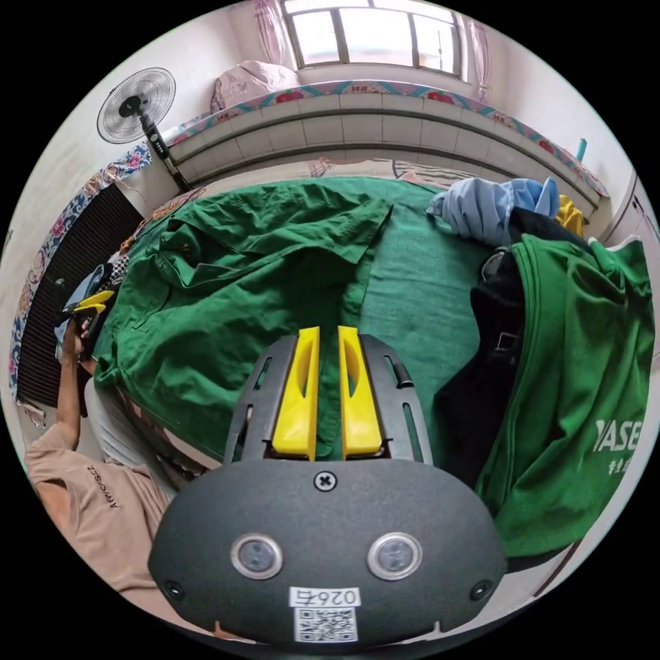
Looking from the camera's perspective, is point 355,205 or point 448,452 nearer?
point 448,452

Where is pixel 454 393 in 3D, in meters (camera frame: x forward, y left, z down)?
(0.243, -0.179, 0.084)

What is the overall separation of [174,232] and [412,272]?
2.087 ft

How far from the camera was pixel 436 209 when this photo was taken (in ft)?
1.257

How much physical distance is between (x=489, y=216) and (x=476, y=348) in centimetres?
30.8

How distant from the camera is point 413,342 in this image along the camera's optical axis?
12.27 inches

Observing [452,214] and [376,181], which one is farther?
[376,181]

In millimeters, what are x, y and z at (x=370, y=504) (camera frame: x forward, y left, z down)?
(39, -10, 45)

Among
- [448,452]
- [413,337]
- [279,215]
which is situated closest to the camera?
[448,452]

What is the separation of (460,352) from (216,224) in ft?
2.133

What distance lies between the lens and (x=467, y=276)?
34.6cm

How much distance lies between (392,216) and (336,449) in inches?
20.86

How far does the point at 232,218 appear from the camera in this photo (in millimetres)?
438

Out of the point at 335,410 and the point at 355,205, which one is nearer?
the point at 335,410

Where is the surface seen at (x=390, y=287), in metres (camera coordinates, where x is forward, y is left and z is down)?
(0.352, -0.109, -0.093)

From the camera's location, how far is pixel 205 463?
301 mm

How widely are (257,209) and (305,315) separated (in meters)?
0.363

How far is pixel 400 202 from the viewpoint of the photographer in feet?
1.449

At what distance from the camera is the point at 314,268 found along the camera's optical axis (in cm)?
34.9

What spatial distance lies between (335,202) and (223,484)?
0.533 metres

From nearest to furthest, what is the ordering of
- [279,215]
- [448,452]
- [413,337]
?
[448,452] < [413,337] < [279,215]

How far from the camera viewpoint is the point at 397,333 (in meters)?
0.319

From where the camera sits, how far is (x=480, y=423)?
0.607ft
